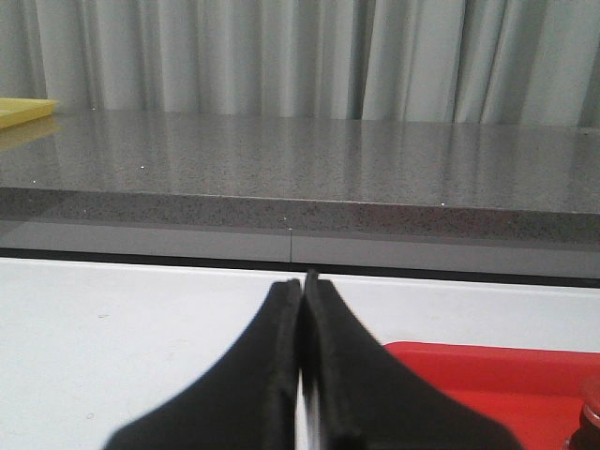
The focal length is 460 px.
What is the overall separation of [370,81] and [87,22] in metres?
0.684

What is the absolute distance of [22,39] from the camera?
43.76 inches

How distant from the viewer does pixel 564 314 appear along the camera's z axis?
19.75 inches

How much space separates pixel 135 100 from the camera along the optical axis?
1.160m

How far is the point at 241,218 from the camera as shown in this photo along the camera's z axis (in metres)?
0.558

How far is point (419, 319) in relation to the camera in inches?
19.22

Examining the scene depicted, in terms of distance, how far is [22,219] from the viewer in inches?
22.87

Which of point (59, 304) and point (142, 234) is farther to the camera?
point (142, 234)

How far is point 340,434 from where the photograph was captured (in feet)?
0.194

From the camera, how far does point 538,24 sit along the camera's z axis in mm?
1081

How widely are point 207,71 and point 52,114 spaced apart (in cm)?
37.0

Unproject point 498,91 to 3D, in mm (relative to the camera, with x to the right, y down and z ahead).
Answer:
(467, -267, 1094)

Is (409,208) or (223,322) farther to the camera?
(409,208)

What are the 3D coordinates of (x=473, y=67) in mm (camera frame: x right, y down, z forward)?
(403, -317, 1078)

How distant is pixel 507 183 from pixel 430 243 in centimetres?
15.9

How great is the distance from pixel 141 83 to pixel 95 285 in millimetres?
753

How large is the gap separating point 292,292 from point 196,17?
1119 mm

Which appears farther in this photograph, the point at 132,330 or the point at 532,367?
the point at 132,330

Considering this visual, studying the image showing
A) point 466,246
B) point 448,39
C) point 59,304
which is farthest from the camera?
point 448,39

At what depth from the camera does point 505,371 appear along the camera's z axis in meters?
0.382

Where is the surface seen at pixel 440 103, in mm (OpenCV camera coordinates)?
(334, -241, 1107)

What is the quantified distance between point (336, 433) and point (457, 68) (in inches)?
44.91

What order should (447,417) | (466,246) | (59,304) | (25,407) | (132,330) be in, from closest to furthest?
1. (447,417)
2. (25,407)
3. (132,330)
4. (59,304)
5. (466,246)
